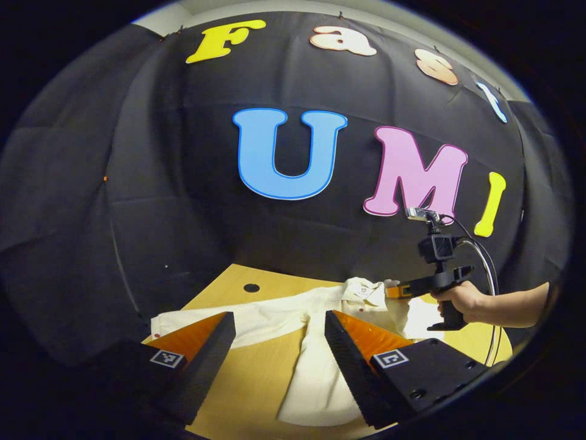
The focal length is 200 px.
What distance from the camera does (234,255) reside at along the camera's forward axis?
71.3 cm

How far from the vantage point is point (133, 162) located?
466 millimetres

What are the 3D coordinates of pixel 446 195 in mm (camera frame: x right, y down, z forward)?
(503, -92, 488)

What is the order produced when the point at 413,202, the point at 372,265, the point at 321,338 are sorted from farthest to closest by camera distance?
the point at 372,265, the point at 413,202, the point at 321,338

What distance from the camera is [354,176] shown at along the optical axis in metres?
0.53

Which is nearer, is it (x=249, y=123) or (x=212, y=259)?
(x=249, y=123)

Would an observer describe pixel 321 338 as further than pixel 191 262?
No

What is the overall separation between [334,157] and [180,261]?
2.388 ft

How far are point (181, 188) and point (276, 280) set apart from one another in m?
0.51

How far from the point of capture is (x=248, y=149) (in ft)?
1.74

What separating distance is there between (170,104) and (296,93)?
43.8 centimetres

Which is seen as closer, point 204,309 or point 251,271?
point 204,309

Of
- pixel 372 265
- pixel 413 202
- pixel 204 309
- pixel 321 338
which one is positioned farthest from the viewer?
pixel 372 265

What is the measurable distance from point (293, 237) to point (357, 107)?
508mm

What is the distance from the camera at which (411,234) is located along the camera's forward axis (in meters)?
0.56

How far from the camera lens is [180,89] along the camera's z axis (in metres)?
0.45

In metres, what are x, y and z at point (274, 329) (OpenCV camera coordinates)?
(-0.042, 0.320, 0.428)

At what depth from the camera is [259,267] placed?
0.72 m

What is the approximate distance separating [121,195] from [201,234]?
13.84 inches

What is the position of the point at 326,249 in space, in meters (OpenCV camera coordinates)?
(0.112, 0.112, 0.639)

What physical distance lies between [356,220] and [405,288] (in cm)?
31.4

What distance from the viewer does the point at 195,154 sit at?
1.819 ft

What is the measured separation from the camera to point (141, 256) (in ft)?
1.81
